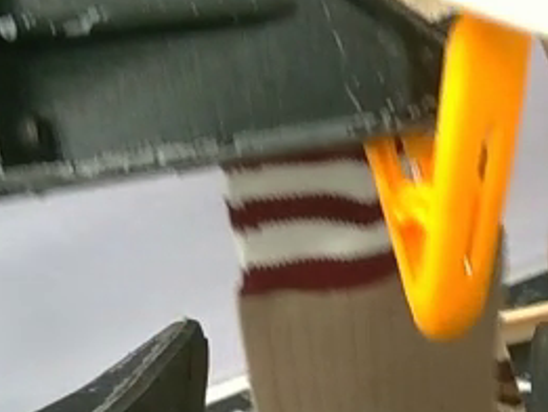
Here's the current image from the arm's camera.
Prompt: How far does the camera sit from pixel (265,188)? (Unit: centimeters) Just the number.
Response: 18.6

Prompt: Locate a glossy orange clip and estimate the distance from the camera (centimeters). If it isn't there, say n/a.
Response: (444,175), 12.9 cm

